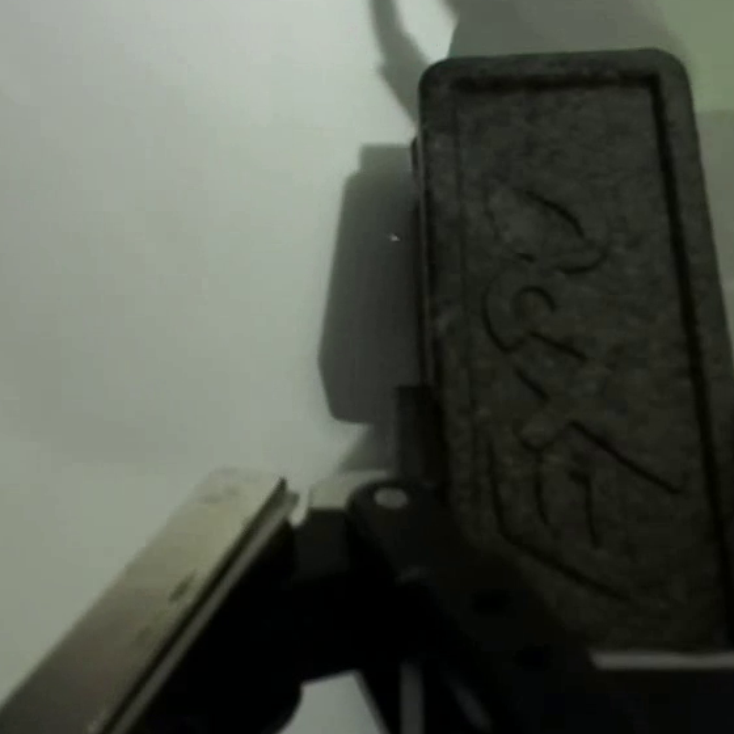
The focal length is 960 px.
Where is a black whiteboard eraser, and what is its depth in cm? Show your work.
Location: (568, 333)
Edge pixels: (425, 379), (727, 335)
Span in the image = sqrt((727 - 425)^2 + (379 - 335)^2) = 305 px
Physical span ≈ 4.9 cm
Distance = focal length * physical span / span in the image = 960 * 4.9 / 305 = 15.4 cm
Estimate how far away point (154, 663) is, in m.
0.091
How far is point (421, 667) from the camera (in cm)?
9.9
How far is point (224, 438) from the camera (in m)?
0.203
